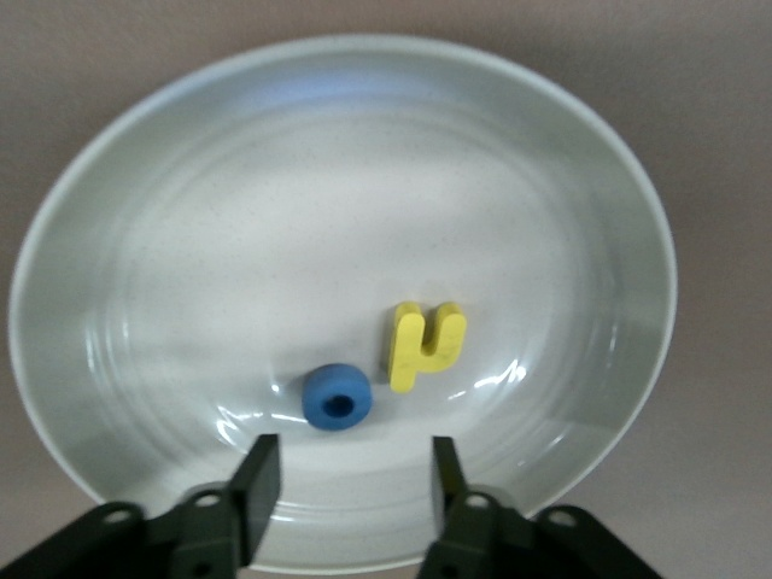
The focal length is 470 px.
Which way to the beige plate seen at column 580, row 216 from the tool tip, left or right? Right
